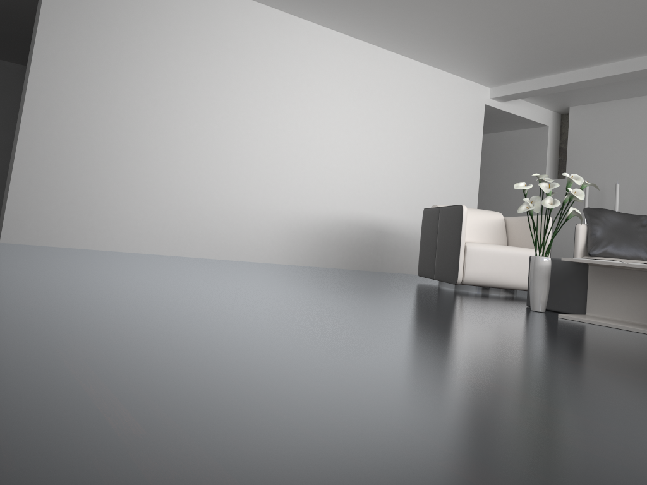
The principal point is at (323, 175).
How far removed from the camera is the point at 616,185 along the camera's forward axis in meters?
6.76

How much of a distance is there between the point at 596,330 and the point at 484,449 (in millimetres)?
2010

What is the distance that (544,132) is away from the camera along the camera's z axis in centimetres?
808

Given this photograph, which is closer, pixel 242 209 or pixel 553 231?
pixel 242 209

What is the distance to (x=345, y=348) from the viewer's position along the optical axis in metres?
1.42

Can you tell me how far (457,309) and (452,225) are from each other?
5.47 feet

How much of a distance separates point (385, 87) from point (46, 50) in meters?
3.47

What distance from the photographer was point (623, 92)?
6.93 m

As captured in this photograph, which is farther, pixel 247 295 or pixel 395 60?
pixel 395 60

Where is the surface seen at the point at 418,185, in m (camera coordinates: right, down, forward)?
(1.12, 0.12, 6.54)

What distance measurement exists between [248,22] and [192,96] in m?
0.96

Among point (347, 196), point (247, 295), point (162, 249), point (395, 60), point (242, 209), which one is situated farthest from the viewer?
point (395, 60)

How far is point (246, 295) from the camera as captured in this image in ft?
7.78

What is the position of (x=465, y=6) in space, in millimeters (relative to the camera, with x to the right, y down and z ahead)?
(1287, -1529, 5027)

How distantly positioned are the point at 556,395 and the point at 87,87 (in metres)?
4.28

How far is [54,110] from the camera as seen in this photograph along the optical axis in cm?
436

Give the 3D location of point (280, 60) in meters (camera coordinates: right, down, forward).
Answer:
(-0.43, -1.15, 5.54)

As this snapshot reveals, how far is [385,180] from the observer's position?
6.25 meters

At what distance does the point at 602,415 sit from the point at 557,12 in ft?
15.2

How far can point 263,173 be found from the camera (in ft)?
17.7

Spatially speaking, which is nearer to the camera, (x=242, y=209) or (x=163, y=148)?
(x=163, y=148)

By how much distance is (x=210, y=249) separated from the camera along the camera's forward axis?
5.04 m

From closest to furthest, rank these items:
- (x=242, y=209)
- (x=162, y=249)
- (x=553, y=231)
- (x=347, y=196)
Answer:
(x=162, y=249) < (x=242, y=209) < (x=347, y=196) < (x=553, y=231)
